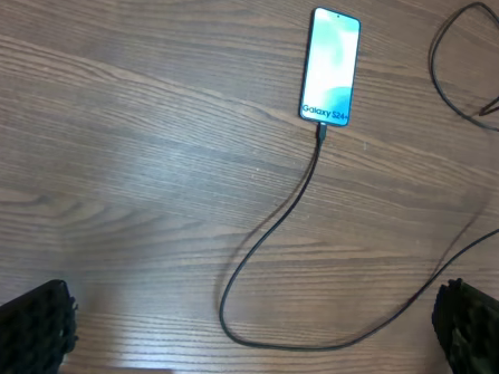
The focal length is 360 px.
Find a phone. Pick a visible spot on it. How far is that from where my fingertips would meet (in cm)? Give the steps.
Where the fingertips would meet: at (244, 302), depth ~ 9.5 cm
Phone: at (327, 94), depth ~ 49.8 cm
Forward = object depth - fingertip depth = 49.8 - 9.5 = 40.3 cm
Right of the fingertips ~ 11.1 cm
Down from the fingertips ~ -14.3 cm
Total distance = sqrt(forward**2 + right**2 + down**2) = sqrt(40.3**2 + 11.1**2 + (-14.3)**2) = 44.2 cm
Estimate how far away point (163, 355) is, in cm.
43.8
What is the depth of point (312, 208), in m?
0.50
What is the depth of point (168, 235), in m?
0.44
